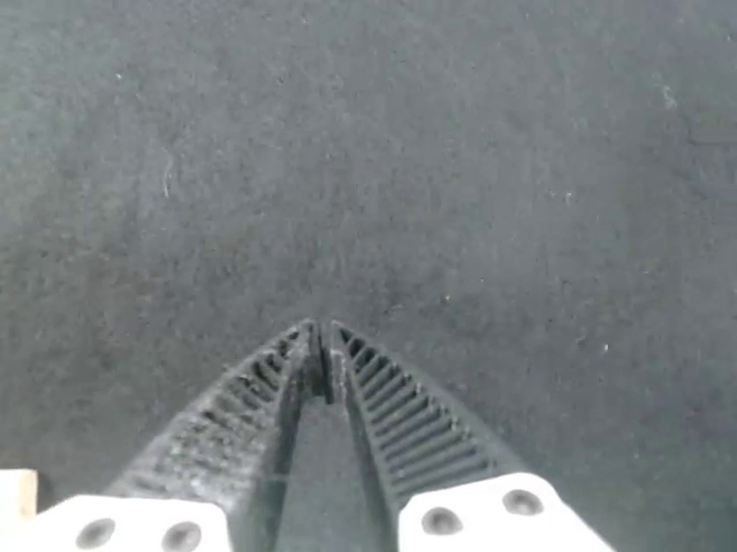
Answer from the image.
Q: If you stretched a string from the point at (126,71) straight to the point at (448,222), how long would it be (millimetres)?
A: Estimated: 114 millimetres.
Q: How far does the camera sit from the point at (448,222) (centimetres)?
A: Maybe 16.0 centimetres.
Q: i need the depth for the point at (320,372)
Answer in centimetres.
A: 12.7 centimetres.
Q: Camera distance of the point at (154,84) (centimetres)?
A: It's roughly 16.8 centimetres from the lens.
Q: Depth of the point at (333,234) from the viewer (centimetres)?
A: Depth: 15.9 centimetres.
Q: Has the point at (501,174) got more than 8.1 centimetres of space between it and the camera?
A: Yes.
